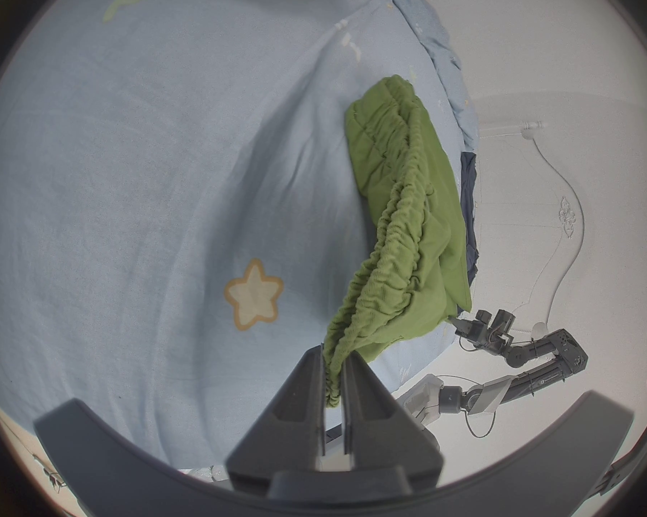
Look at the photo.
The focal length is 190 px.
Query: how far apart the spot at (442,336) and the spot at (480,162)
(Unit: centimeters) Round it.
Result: Roughly 114 cm.
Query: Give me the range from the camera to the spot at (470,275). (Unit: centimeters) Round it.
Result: It's 58 cm away.
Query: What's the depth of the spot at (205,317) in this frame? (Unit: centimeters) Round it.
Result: The camera is 8 cm from the spot at (205,317).
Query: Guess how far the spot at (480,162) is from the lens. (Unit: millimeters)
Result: 883 mm, roughly.
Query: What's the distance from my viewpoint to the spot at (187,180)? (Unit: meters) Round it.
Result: I'd estimate 0.07 m.
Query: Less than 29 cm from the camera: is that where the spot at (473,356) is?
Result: No
